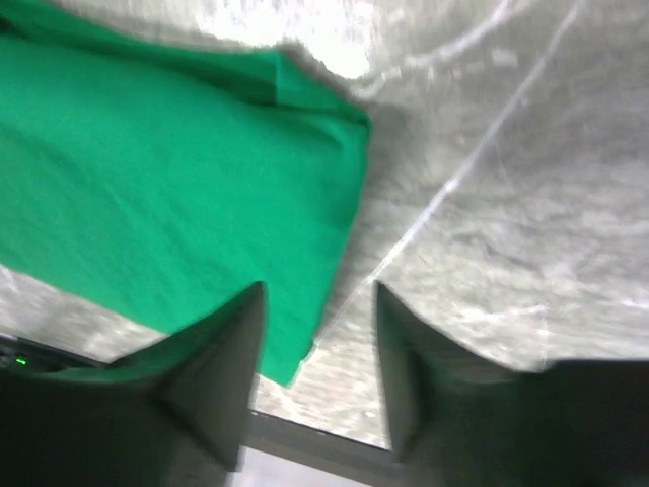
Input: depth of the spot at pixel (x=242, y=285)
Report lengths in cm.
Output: Looks like 21.5 centimeters.
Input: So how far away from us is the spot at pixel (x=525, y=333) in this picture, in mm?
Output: Approximately 228 millimeters.
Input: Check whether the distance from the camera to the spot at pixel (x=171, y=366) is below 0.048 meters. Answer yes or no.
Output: no
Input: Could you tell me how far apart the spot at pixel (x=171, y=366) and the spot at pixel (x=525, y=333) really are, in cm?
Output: Just about 21.1 centimeters.
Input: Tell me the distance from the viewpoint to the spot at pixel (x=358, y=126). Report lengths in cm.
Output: Around 15.1 centimeters.
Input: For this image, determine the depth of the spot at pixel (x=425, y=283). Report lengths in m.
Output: Roughly 0.223 meters from the viewpoint.
